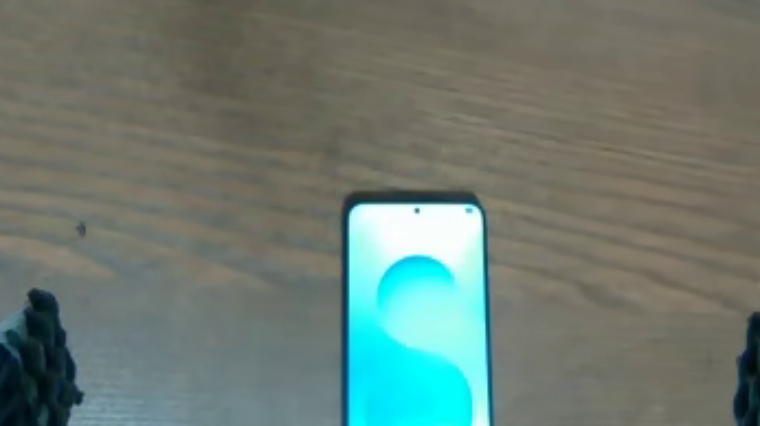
the phone at pixel (418, 372) distance from fingertips = 0.27 meters
